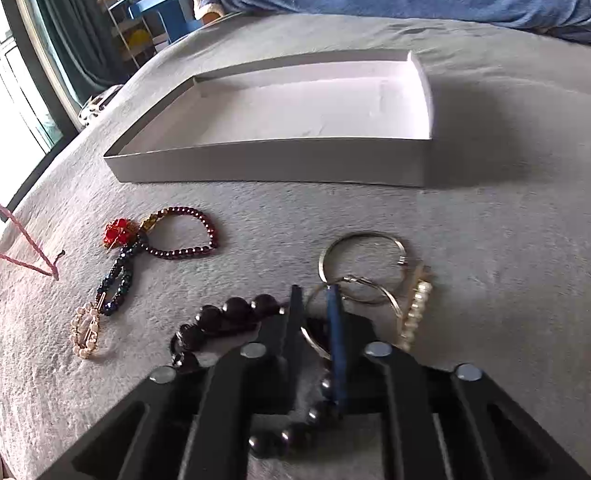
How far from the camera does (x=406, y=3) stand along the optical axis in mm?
560

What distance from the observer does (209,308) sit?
14.0 cm

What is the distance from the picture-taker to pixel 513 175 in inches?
6.40

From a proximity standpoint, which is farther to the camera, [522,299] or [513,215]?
[513,215]

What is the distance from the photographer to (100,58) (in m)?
1.340

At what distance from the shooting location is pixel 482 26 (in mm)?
447

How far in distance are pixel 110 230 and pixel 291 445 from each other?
0.653ft

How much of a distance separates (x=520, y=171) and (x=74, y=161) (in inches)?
21.57

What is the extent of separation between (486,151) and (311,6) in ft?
2.688

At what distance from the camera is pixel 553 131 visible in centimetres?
18.2

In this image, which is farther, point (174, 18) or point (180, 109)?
point (174, 18)

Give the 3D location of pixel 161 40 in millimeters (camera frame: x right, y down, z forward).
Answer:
(-952, -1348, 1487)

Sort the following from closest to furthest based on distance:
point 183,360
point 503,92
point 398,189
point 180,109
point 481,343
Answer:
point 481,343, point 183,360, point 398,189, point 503,92, point 180,109

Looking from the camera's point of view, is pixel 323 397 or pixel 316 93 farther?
pixel 316 93

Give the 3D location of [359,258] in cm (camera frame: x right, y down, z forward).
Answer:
(3.5, 1.0, 15.5)

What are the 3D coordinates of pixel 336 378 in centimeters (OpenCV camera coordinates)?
(1.1, 3.9, 7.5)

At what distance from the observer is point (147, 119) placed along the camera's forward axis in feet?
0.941

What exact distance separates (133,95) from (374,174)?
0.537 meters

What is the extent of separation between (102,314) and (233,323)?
11.0 centimetres

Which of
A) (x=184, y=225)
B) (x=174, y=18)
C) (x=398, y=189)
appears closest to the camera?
(x=398, y=189)

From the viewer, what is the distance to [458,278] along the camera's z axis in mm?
133

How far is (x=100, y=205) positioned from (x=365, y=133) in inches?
10.71

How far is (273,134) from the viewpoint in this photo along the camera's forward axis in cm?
24.8
